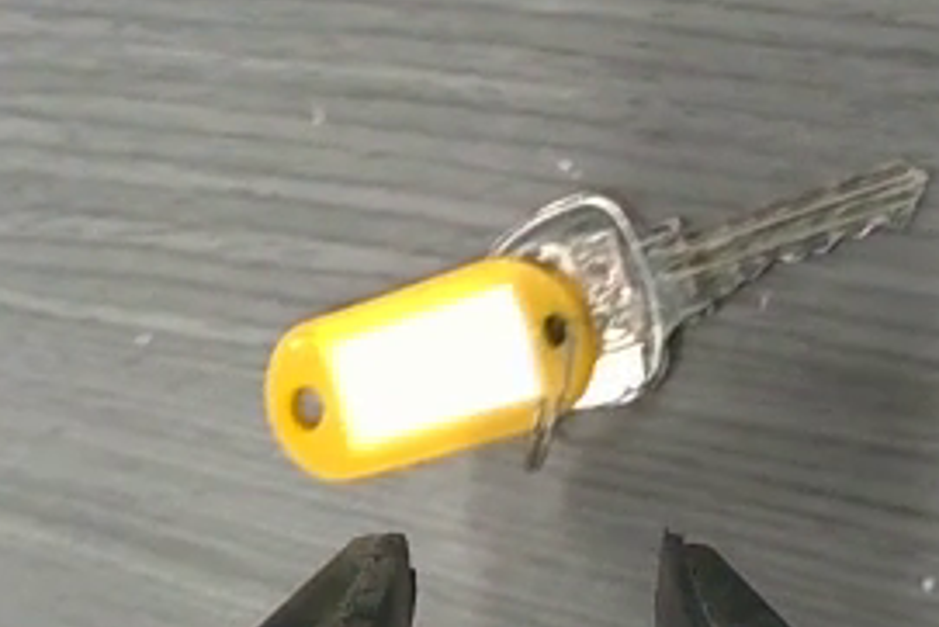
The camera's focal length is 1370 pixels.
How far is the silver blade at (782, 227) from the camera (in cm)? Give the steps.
Actual size ≈ 3.2 cm
Edge pixels: (661, 283), (916, 167)
Apparent size = √((916 - 661)² + (283 - 167)²) = 280 px
Depth = focal length × actual size / apparent size = 1370 × 3.2 / 280 = 15.7 cm
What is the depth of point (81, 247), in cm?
19.6
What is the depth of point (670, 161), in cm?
16.0
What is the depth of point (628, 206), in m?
0.16
